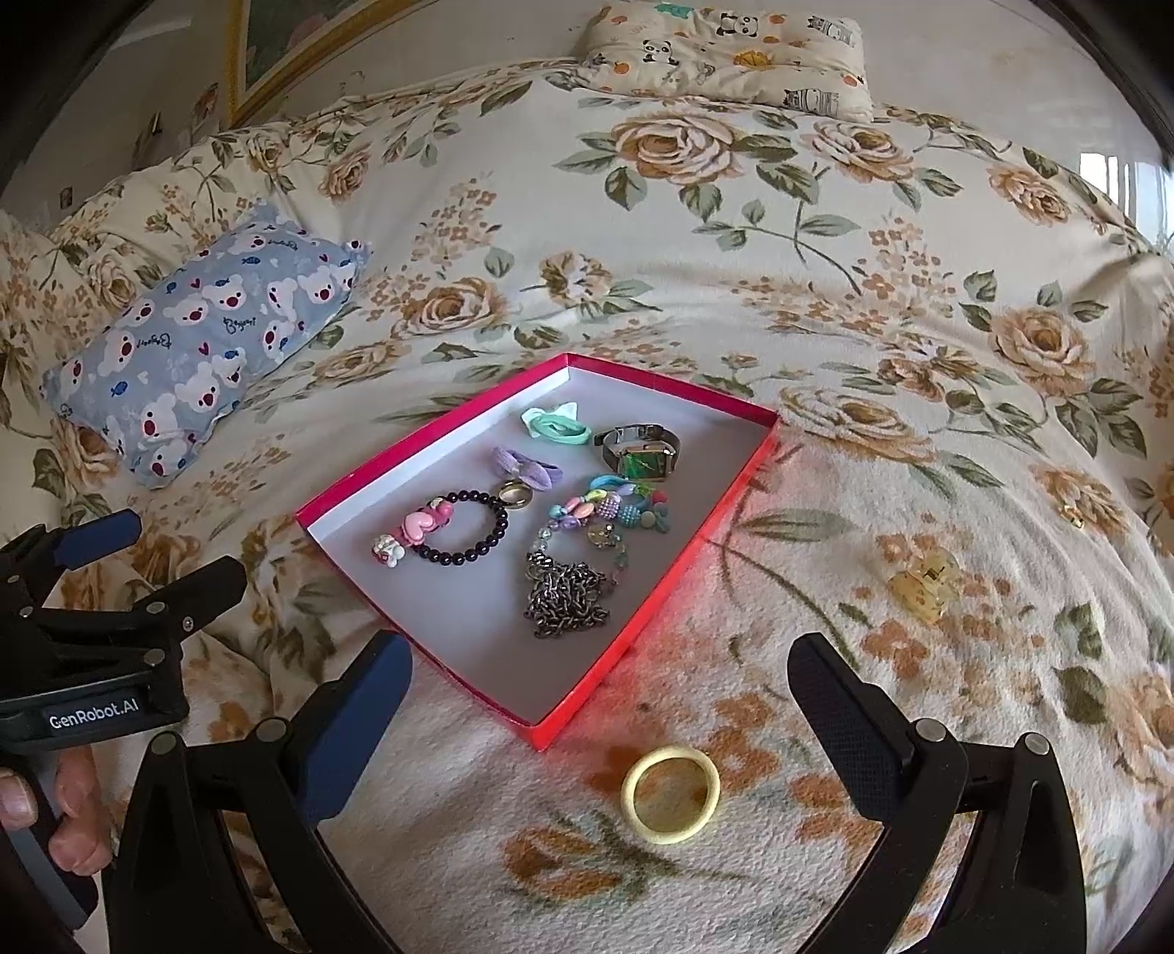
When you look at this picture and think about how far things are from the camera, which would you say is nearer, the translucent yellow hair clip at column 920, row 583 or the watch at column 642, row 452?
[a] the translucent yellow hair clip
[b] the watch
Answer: a
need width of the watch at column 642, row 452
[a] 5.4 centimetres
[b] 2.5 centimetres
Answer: a
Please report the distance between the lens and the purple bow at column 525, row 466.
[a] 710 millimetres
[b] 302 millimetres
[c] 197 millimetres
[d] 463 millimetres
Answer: b
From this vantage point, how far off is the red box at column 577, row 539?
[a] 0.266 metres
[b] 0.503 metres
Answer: a
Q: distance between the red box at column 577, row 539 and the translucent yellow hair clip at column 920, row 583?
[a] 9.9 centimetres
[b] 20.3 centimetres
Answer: b
